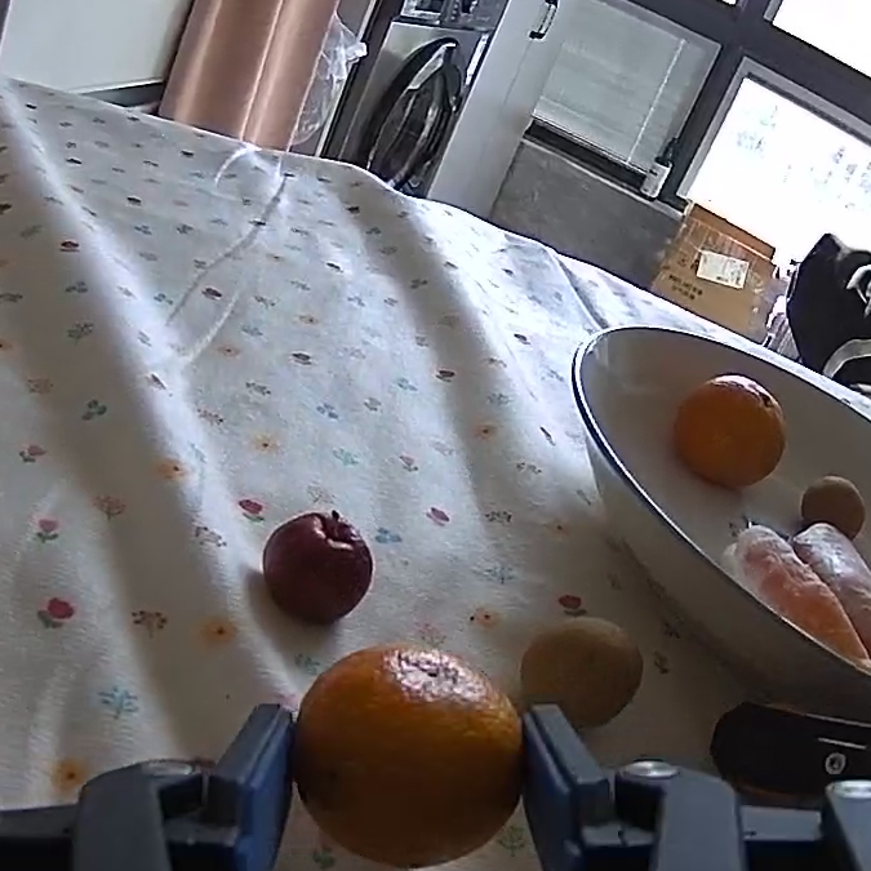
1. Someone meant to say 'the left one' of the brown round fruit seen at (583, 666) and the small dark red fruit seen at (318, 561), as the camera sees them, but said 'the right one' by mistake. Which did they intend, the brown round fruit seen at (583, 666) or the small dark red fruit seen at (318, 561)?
The small dark red fruit
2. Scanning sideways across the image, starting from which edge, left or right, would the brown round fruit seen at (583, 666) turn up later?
Left
